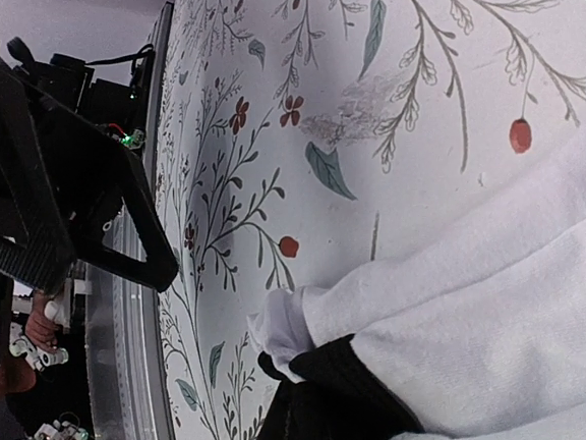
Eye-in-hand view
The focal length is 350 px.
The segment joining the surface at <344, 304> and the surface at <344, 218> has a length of 2.6 centimetres.
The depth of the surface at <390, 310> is 8.1 centimetres.
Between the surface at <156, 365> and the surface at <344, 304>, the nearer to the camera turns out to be the surface at <344, 304>.
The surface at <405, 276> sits 7.9 centimetres from the camera.
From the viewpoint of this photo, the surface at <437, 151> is 8.2 centimetres away.
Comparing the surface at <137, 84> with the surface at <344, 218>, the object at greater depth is the surface at <137, 84>.
